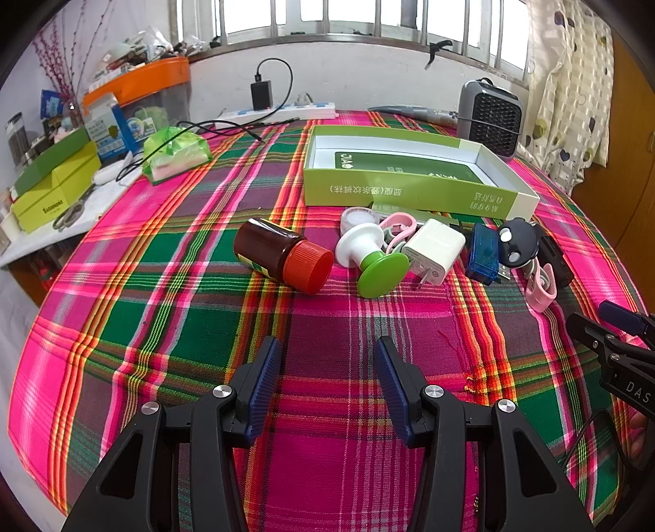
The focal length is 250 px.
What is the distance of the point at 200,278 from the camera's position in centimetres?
15.8

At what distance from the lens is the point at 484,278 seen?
0.490 ft

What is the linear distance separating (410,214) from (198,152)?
27.9 cm

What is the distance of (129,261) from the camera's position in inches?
6.79

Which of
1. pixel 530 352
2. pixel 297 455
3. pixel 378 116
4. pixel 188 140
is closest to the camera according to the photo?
pixel 297 455

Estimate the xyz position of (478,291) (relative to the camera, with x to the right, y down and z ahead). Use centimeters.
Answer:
(10.3, 0.9, 14.9)

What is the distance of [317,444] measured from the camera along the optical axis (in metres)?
0.093

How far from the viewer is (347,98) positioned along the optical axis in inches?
22.45

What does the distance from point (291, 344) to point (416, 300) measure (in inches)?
3.04

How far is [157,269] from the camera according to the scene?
0.166m

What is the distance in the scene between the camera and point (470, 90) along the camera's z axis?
0.255 meters

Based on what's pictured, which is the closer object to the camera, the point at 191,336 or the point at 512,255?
the point at 191,336

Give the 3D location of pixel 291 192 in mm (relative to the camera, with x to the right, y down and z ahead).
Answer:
(-33, -81, 226)

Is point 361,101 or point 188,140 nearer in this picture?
point 188,140

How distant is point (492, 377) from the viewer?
0.109 metres

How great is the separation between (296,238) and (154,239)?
150 millimetres

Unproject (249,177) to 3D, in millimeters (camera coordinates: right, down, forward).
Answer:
(-86, -111, 255)

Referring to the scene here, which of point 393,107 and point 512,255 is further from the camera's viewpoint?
point 393,107

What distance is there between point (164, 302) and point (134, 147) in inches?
22.46

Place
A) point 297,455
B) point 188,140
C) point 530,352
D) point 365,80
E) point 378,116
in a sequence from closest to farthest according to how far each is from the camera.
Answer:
point 297,455 → point 530,352 → point 188,140 → point 378,116 → point 365,80

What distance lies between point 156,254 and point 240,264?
0.085m

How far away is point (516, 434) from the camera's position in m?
0.048
